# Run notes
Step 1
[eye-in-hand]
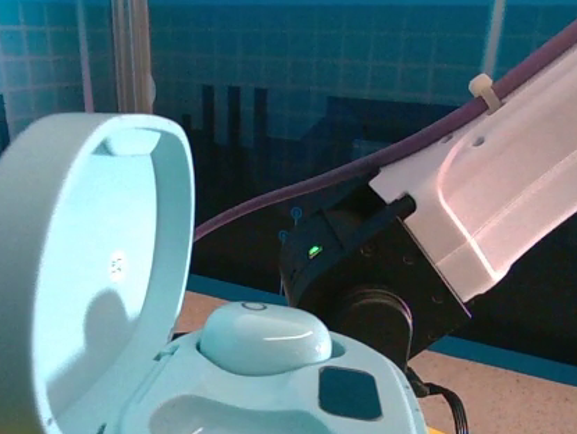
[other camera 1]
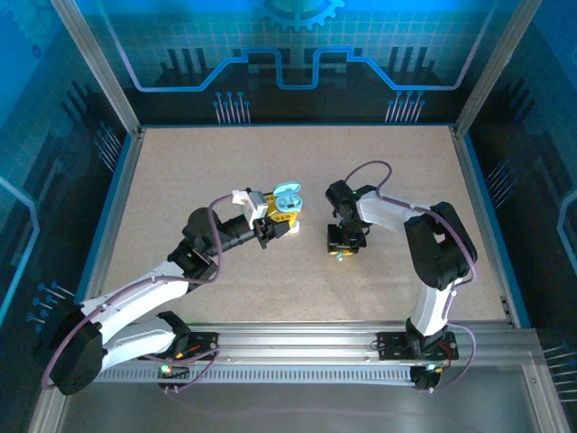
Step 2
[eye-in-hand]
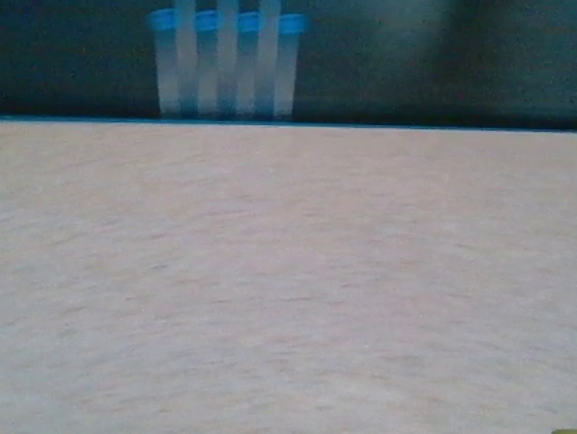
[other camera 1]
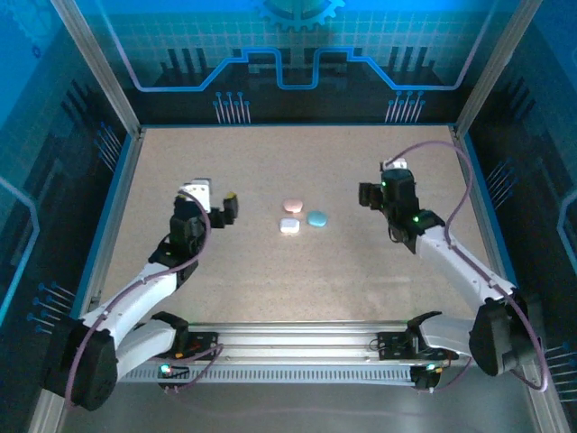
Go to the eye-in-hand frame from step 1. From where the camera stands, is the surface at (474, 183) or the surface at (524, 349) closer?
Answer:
surface at (474, 183)
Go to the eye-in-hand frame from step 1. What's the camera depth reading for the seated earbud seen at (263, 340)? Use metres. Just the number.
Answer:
0.080
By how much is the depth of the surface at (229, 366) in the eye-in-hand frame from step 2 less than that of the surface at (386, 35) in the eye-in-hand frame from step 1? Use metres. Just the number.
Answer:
0.365
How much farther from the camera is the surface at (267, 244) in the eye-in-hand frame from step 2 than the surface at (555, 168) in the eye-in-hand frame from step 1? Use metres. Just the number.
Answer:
0.181
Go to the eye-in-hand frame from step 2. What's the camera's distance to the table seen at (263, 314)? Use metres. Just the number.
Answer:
0.345
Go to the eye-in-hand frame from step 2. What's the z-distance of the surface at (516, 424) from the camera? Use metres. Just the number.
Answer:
0.300
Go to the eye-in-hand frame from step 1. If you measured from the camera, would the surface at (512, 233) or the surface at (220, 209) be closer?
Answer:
surface at (512, 233)
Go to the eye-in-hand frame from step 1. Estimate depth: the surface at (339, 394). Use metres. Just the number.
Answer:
0.072
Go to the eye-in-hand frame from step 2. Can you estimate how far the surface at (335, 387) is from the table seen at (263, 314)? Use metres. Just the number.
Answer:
0.067
